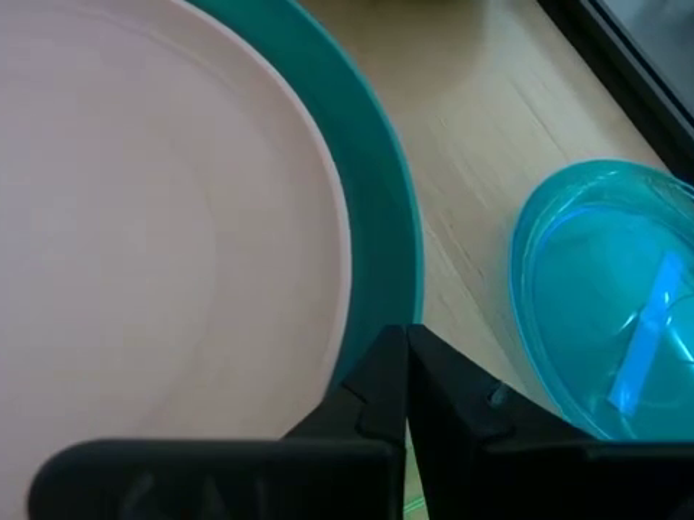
Input: i need the depth for the teal plate at pixel 376,275
1: 4 centimetres 2: 2 centimetres 3: 8 centimetres 4: 15 centimetres
Output: 4: 15 centimetres
Input: For this image, determine the depth of the pink plate at pixel 94,217.
1: 7 centimetres 2: 33 centimetres 3: 15 centimetres
Output: 3: 15 centimetres
Input: Next, the distance between the teal plate at pixel 376,275 and the pink plate at pixel 94,217.
1: 9 centimetres 2: 5 centimetres 3: 19 centimetres 4: 2 centimetres
Output: 1: 9 centimetres
Input: What's the camera depth reading for the surface at 453,124?
1: 24 centimetres 2: 12 centimetres 3: 46 centimetres 4: 89 centimetres
Output: 1: 24 centimetres
